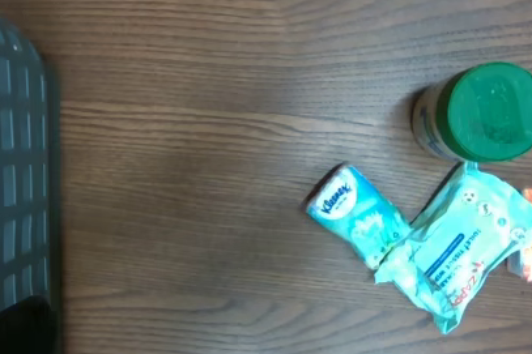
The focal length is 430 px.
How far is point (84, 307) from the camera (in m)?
0.376
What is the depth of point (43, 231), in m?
0.325
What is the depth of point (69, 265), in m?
0.374
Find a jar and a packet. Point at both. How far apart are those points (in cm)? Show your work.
Jar: pixel (479, 122), depth ≈ 27.2 cm
Packet: pixel (479, 222), depth ≈ 33.1 cm
Offset in the image plane ≈ 7.7 cm
Depth offset = 33.1 − 27.2 = 5.9 cm
Straight-line distance = √(offset in the image plane² + depth offset²) = √(7.7² + 5.9²) = 9.7 cm
